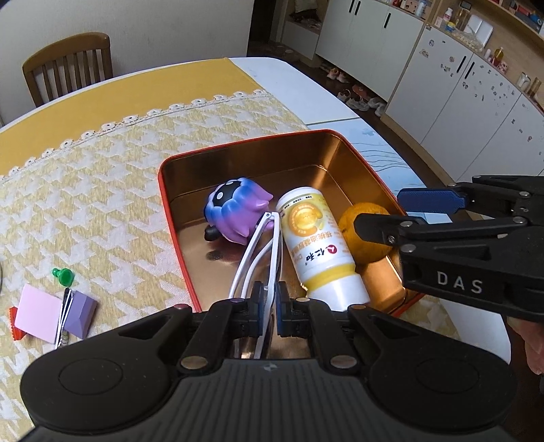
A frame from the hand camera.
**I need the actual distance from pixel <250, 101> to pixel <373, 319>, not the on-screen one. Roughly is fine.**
Estimated: 14 inches.

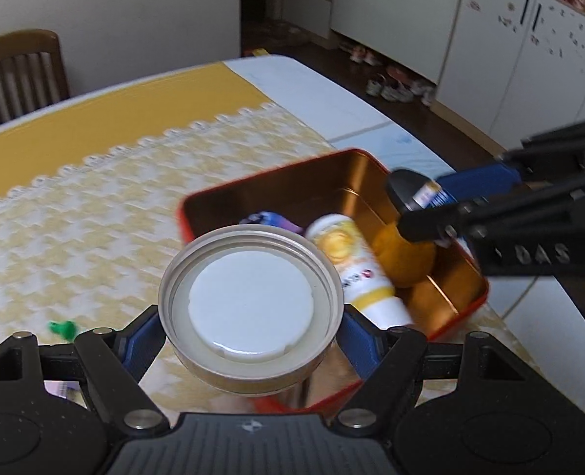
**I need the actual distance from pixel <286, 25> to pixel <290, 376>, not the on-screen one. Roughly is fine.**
Estimated: 121 inches.

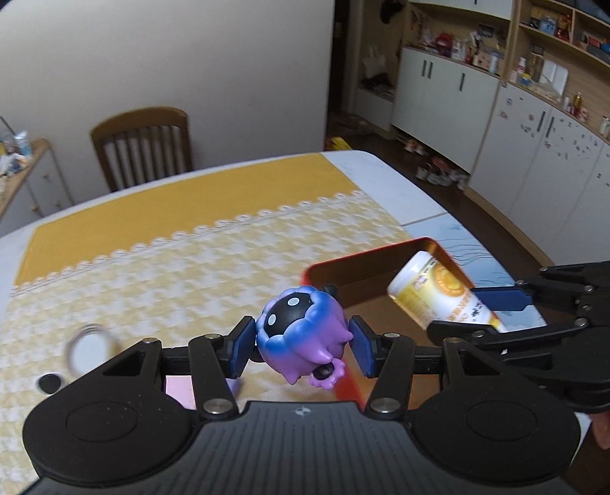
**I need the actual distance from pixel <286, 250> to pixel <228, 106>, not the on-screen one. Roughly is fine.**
Estimated: 38 inches.

